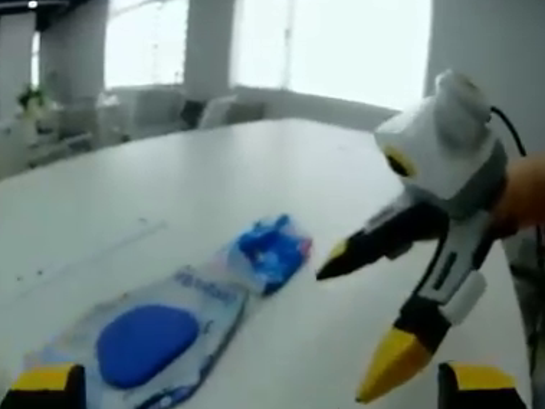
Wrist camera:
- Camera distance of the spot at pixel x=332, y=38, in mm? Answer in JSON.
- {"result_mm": 2162}
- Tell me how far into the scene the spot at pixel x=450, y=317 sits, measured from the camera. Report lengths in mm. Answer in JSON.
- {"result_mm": 142}
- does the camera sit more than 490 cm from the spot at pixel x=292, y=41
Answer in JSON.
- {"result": false}
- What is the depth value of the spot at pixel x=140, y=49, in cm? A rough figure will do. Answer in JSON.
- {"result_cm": 317}
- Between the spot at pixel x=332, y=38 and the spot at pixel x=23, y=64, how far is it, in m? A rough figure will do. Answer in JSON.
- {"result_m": 4.82}
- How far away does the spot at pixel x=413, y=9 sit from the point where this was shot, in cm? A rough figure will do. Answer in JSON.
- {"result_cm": 177}
